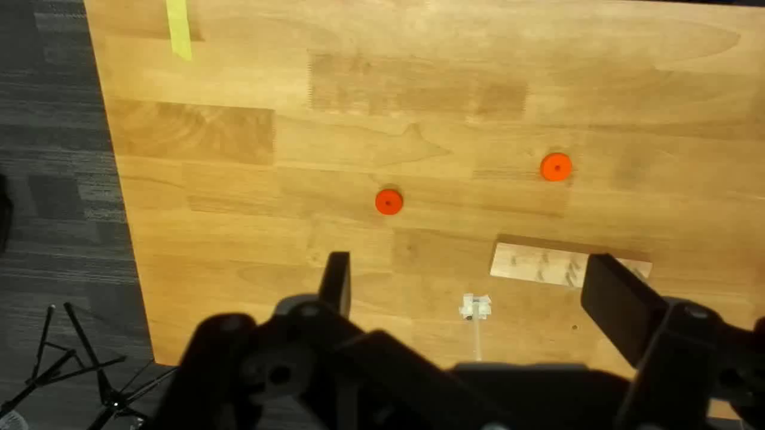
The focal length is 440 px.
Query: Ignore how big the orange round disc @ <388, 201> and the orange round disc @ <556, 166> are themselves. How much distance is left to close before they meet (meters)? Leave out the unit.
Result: 0.184
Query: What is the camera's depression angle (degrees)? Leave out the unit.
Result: 67
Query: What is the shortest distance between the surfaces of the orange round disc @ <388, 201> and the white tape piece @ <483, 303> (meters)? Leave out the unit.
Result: 0.170
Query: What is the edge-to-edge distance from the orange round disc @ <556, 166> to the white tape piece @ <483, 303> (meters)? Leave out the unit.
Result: 0.198
